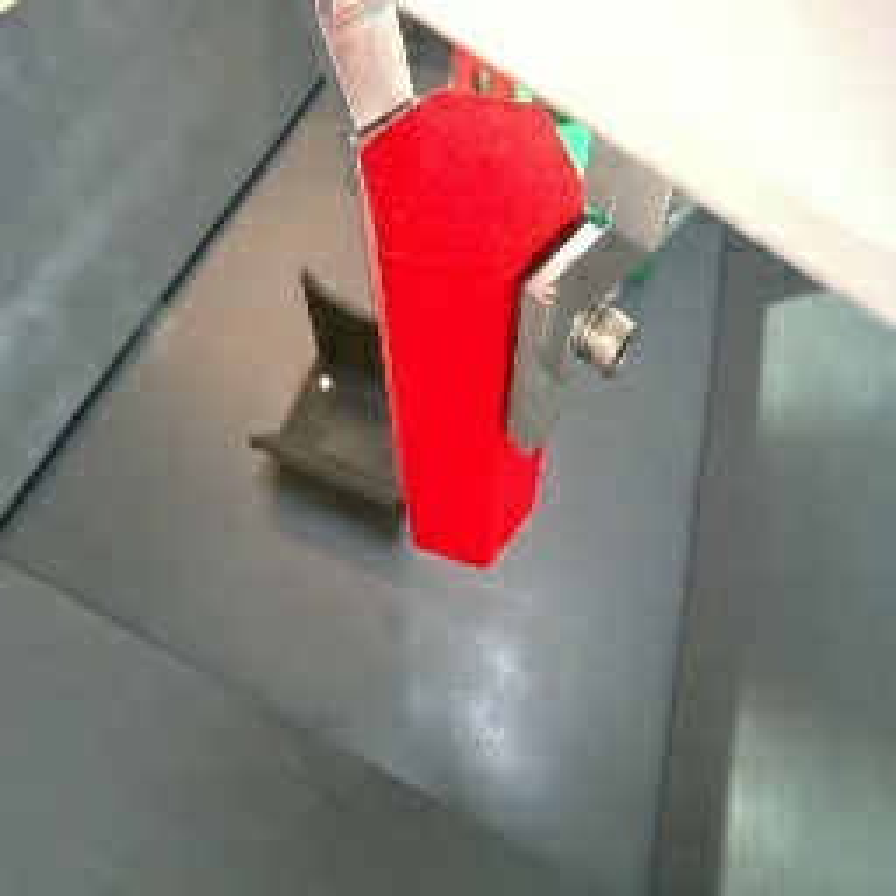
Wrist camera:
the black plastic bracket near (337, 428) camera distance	44.8cm
